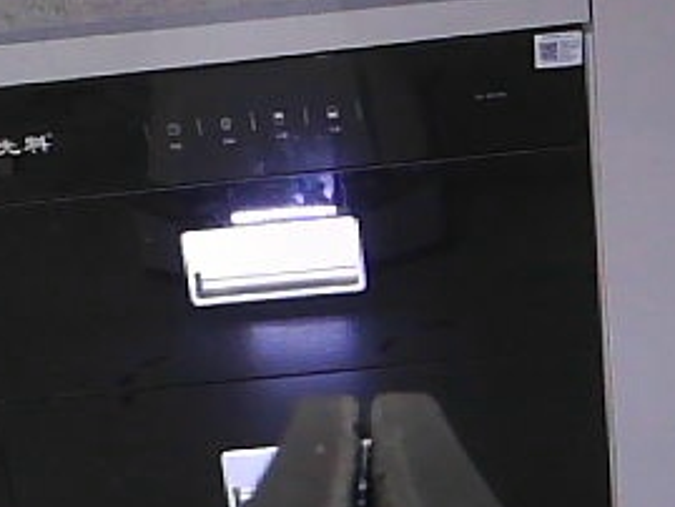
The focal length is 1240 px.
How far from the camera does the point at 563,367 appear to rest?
118.3 centimetres

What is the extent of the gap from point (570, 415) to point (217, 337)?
1.138ft

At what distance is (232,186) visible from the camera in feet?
3.67

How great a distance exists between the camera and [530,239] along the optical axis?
3.696ft

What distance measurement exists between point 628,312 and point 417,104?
0.920 feet

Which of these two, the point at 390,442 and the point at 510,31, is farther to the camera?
the point at 510,31

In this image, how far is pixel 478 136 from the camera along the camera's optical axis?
3.563ft

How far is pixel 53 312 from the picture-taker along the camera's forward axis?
118.2cm

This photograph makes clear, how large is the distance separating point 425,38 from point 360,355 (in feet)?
1.04

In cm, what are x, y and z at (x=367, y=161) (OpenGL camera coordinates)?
(2.6, 8.1, -110.1)

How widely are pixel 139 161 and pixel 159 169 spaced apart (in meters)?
0.02

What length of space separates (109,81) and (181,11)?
0.10m

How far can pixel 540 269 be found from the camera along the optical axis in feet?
3.73

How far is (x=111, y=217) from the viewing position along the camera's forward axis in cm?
113.7

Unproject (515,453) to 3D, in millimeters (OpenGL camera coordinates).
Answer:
(174, -195, -1227)

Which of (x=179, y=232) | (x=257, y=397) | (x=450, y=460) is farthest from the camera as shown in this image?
(x=257, y=397)

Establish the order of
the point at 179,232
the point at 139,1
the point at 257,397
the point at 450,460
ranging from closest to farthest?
the point at 450,460, the point at 139,1, the point at 179,232, the point at 257,397

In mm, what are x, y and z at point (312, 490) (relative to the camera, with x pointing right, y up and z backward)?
(-2, -18, -97)

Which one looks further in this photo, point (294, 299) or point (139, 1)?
point (294, 299)

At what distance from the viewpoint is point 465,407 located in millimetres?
1209

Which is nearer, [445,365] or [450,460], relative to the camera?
[450,460]

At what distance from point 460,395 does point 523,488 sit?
0.408 ft

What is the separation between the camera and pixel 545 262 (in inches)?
44.71
